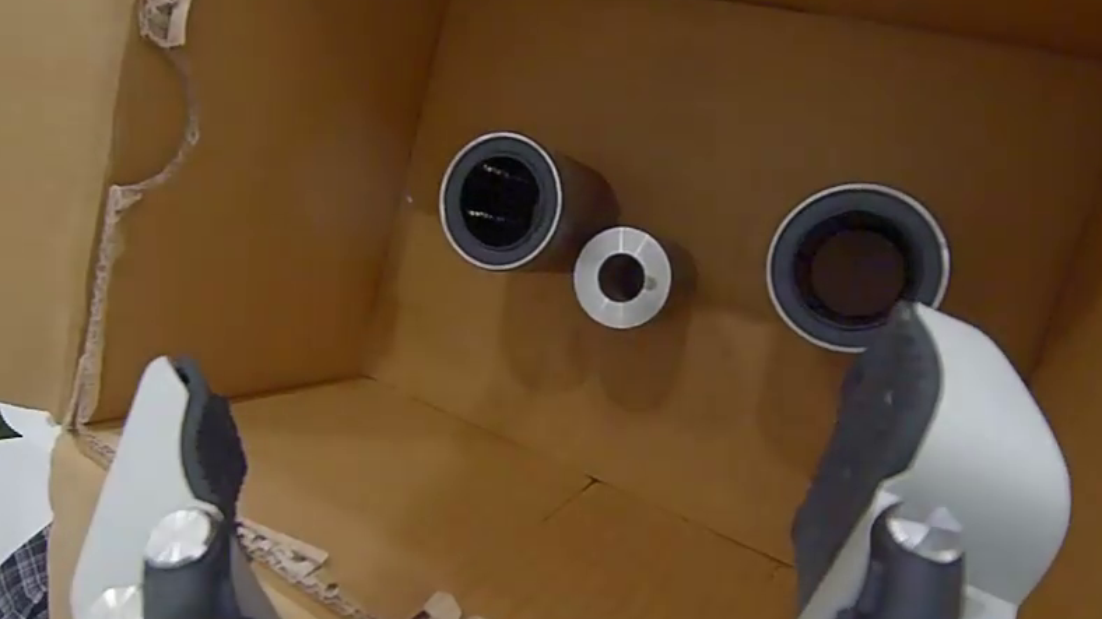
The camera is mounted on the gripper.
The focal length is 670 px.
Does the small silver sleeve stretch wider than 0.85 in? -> Yes
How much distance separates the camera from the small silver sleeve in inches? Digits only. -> 10.3
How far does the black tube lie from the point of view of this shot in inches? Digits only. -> 10.5
